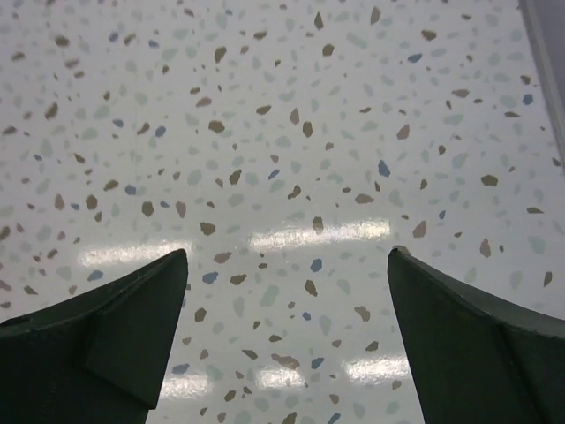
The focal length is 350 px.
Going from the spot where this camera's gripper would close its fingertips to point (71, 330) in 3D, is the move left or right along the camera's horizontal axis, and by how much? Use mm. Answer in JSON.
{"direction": "left", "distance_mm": 44}

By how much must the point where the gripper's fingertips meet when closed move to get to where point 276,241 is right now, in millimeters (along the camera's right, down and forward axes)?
(-13, 10, 248)

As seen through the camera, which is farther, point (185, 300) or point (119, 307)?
point (185, 300)

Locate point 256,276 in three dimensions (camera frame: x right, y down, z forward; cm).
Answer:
(-3.7, 6.7, 39.0)

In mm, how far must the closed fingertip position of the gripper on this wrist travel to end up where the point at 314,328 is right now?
251

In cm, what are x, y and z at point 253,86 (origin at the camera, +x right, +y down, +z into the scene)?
(-4.5, -16.6, 43.7)

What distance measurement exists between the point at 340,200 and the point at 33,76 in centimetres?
43.3

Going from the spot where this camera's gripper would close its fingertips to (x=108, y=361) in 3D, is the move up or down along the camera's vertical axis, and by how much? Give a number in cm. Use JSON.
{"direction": "down", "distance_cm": 1.8}

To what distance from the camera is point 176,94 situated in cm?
44.0

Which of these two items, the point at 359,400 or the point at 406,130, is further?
the point at 406,130

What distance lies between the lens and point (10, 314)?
1.290ft

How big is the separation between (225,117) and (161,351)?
35.6 cm

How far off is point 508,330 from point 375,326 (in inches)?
12.79

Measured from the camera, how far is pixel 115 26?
0.46 meters

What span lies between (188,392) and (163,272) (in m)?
0.31

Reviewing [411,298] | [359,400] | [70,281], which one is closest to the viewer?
[411,298]

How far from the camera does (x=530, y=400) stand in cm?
6.4

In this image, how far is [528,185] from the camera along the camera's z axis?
39.7cm

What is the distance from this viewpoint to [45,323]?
0.07 m

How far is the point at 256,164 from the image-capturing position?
16.40 inches

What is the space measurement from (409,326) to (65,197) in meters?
0.44

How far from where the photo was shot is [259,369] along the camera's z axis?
37.1cm

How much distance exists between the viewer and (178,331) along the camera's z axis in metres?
0.38

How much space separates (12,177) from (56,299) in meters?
0.17

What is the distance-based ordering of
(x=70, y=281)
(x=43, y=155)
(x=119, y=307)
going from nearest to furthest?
(x=119, y=307)
(x=70, y=281)
(x=43, y=155)

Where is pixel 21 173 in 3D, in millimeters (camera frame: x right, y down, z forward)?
(-334, -55, 427)

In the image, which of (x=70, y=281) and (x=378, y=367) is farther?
(x=70, y=281)
